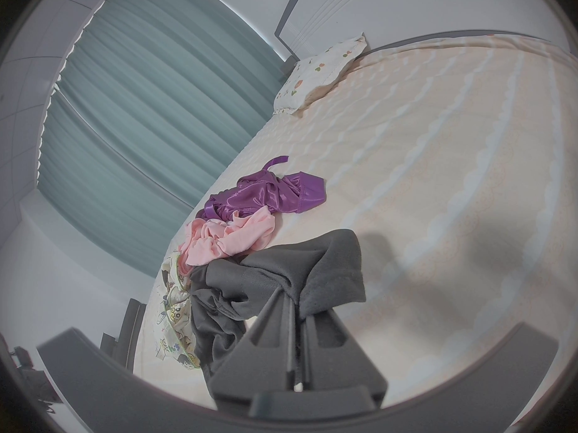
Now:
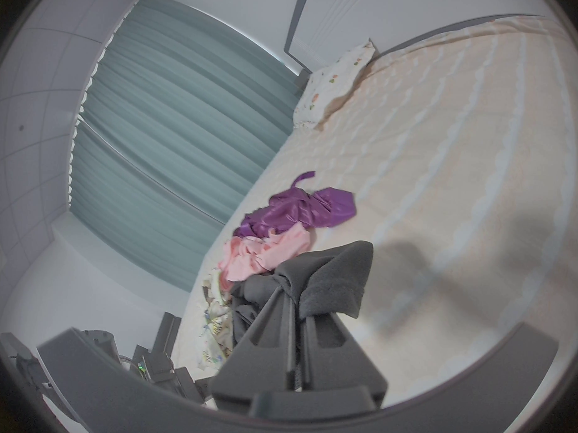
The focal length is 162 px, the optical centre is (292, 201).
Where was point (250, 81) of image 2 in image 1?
[235, 61]
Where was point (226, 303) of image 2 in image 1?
[184, 289]
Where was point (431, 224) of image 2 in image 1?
[404, 215]
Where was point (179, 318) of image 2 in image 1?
[144, 305]
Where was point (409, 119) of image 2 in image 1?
[391, 112]
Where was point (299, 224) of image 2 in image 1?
[265, 208]
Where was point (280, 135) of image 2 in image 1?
[259, 120]
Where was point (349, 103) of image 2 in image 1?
[332, 93]
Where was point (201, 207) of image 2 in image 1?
[171, 188]
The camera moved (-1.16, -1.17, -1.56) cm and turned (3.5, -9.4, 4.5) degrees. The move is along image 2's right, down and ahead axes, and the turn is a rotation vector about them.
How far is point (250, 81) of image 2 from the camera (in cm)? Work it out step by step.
Same point in image 1: (235, 61)
Lens distortion: too large to triangulate
Depth by eye ≈ 126.7 cm
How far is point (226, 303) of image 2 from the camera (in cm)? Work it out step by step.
Same point in image 1: (184, 289)
Lens distortion: too large to triangulate
Depth by eye ≈ 28.5 cm
